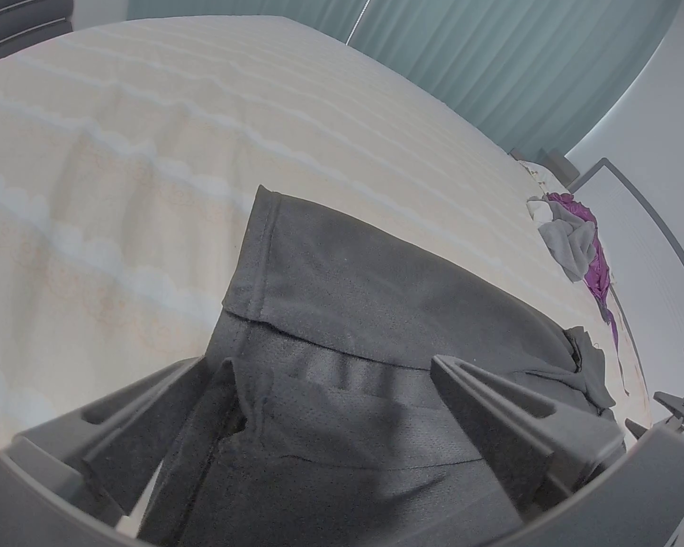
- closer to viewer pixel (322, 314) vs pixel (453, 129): pixel (322, 314)
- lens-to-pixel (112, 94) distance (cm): 12.8
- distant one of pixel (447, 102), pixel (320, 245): pixel (447, 102)
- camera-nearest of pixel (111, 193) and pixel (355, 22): pixel (111, 193)
